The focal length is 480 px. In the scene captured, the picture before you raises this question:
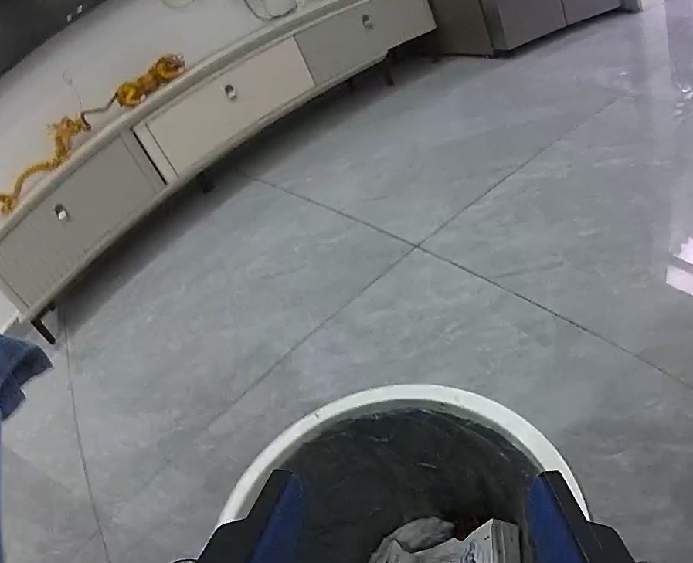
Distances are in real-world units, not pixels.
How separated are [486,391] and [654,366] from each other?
0.754 ft

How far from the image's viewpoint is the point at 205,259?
4.017 ft

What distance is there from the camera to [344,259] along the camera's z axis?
3.129 feet

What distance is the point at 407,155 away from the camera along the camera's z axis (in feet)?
3.94

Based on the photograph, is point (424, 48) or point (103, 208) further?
point (424, 48)

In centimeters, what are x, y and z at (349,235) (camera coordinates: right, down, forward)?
(0.6, -9.7, 101.2)

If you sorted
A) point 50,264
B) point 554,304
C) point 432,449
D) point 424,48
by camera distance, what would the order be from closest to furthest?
1. point 432,449
2. point 554,304
3. point 50,264
4. point 424,48

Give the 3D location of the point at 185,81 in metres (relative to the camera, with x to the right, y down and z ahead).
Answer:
(-0.511, -0.633, 1.340)

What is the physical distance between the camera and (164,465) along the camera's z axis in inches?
29.03

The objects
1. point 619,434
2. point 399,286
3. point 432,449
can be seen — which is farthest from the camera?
point 399,286

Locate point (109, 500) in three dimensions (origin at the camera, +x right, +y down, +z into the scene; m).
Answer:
(-0.454, 0.375, 0.734)

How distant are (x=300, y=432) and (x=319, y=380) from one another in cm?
40.8

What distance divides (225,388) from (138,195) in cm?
85.6

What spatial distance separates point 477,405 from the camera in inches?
11.33

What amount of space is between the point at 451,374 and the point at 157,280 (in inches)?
36.98

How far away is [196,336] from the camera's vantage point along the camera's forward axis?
978 millimetres

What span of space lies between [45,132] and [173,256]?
710mm

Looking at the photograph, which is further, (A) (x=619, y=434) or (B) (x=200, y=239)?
(B) (x=200, y=239)

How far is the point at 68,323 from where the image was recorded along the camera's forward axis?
139.1 cm

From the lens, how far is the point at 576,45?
1517 mm

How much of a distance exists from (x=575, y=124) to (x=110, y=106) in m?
1.42

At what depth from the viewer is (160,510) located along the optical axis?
0.67m

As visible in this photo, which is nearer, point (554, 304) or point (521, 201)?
point (554, 304)
